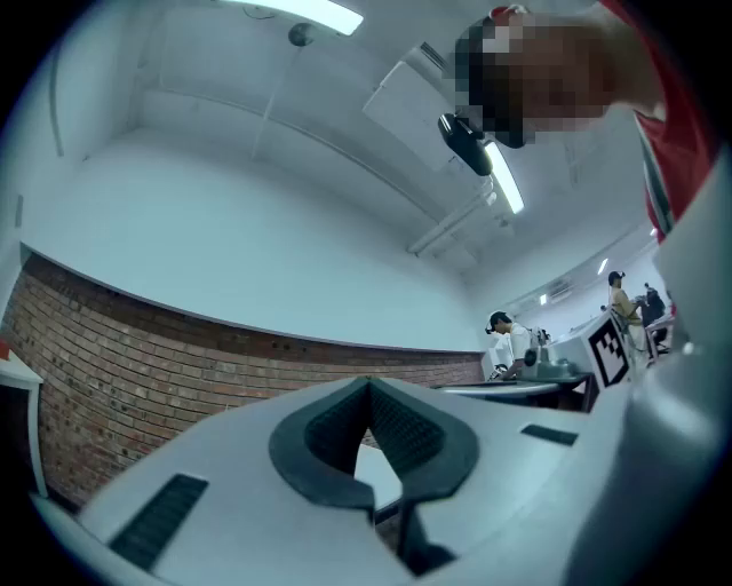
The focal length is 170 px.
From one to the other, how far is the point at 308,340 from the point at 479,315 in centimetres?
318.9

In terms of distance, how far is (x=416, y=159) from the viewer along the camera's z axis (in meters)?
1.700

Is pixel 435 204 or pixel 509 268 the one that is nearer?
pixel 435 204

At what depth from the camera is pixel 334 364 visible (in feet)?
3.893

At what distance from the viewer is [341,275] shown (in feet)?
4.681

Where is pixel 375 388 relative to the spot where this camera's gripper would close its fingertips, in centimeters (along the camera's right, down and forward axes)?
(-0.2, 0.3, -1.3)

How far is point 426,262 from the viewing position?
2.578 meters

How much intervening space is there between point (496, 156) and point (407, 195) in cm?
113.1

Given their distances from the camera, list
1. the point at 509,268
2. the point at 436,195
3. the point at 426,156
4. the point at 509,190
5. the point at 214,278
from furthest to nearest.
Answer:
the point at 509,268 > the point at 436,195 > the point at 509,190 > the point at 426,156 > the point at 214,278

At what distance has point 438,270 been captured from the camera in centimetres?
276.1

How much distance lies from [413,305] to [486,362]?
6.843 ft

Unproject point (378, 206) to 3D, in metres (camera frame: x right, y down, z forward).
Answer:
(0.165, -1.171, 2.149)

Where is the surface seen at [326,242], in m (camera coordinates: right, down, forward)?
(-0.350, -0.471, 1.492)

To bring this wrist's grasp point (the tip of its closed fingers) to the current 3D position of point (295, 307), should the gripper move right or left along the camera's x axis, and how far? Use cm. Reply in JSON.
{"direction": "left", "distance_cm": 45.7}

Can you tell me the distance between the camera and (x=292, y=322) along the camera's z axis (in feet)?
3.310

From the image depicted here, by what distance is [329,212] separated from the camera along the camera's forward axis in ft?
5.624

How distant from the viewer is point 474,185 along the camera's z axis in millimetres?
1925

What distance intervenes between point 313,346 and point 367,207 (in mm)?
1866

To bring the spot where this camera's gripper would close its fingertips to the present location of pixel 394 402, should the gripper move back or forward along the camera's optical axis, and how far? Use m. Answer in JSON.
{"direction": "back", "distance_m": 0.030}

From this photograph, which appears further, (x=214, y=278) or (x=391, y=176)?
(x=391, y=176)

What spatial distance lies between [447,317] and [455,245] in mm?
1379

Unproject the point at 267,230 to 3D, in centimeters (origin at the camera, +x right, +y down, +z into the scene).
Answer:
(-74.5, -48.5, 116.3)

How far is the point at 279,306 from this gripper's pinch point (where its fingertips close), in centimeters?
104.2

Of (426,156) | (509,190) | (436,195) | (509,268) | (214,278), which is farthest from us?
(509,268)

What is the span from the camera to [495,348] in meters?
2.786

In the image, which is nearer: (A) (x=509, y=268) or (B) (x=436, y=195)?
(B) (x=436, y=195)

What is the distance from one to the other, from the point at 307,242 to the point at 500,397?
1482mm
